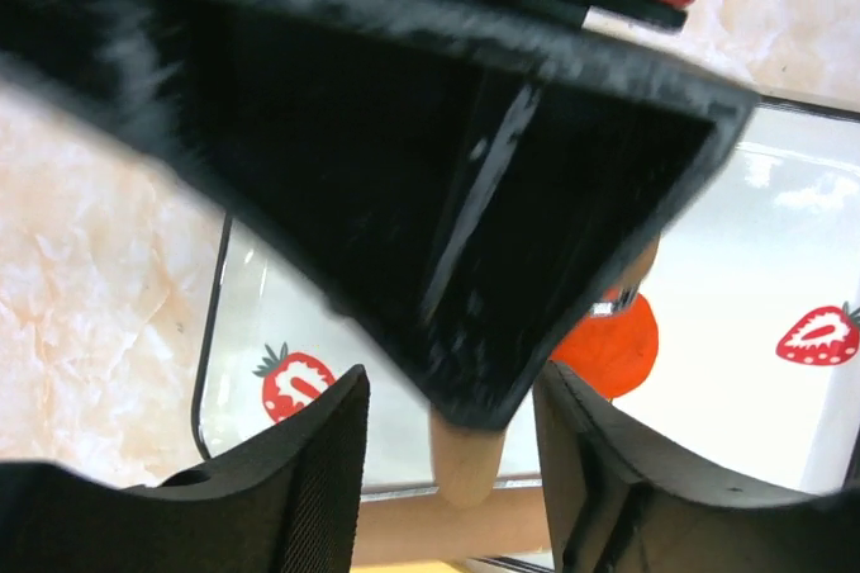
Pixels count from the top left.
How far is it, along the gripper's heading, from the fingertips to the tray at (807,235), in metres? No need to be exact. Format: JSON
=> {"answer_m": 0.12}
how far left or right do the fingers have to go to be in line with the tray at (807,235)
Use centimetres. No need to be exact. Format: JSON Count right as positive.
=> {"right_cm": 18}
